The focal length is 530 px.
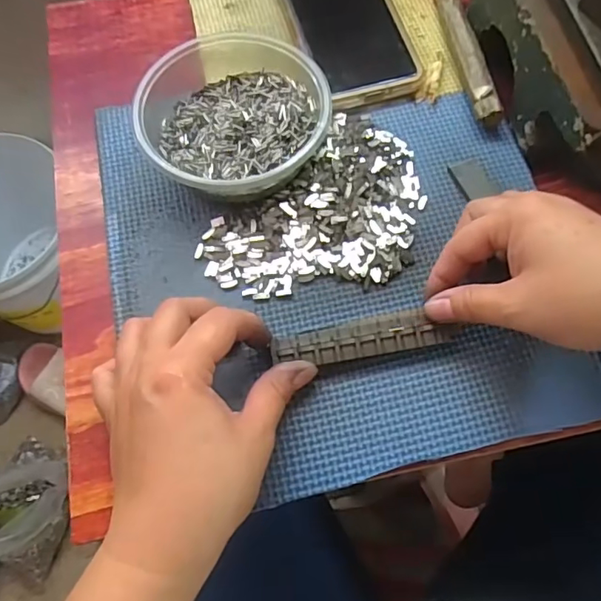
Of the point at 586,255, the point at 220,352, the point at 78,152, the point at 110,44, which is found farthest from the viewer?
the point at 110,44

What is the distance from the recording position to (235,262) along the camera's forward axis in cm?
32.2

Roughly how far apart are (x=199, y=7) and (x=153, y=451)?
1.141 ft

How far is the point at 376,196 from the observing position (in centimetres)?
33.0

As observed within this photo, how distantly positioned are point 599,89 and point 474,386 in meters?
0.18

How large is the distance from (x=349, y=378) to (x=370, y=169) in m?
0.13

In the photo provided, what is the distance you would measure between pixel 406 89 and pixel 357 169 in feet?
0.27

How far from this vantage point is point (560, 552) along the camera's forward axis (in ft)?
1.33

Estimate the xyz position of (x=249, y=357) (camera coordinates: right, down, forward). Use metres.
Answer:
(-0.029, 0.033, 0.303)

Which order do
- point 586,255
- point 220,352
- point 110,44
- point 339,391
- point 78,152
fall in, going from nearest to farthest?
point 586,255
point 220,352
point 339,391
point 78,152
point 110,44

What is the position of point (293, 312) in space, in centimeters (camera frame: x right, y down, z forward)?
(-0.4, 0.7, 31.4)

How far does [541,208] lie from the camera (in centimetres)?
24.7

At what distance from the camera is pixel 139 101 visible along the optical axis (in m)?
0.32

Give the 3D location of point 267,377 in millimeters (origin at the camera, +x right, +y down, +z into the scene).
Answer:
(-17, 40, 278)

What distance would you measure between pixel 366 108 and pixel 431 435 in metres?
0.22

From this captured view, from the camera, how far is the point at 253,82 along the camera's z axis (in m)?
0.35

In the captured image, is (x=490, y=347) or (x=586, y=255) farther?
(x=490, y=347)

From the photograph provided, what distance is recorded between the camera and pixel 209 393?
243mm

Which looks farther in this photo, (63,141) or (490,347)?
(63,141)

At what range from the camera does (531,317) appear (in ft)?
0.79

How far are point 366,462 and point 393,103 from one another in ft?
0.80

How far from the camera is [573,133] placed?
0.30m

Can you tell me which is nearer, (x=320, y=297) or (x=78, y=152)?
(x=320, y=297)
